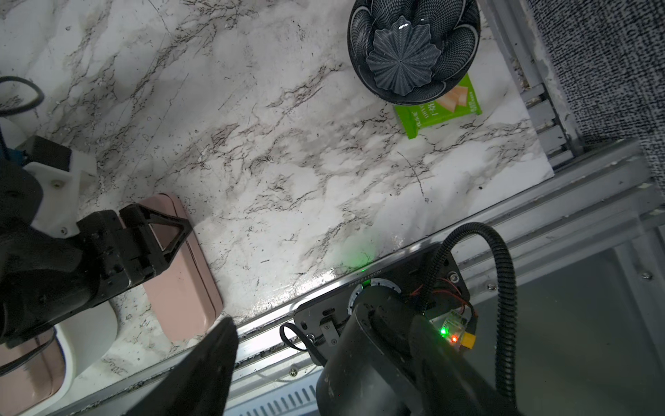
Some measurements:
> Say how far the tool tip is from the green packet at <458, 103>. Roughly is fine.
256 mm
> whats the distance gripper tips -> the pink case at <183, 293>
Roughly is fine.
255 mm
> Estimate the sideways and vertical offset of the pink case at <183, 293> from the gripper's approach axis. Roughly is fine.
171 mm to the left, then 127 mm down
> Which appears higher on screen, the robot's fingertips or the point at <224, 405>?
the robot's fingertips
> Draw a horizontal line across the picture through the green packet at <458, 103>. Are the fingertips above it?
no
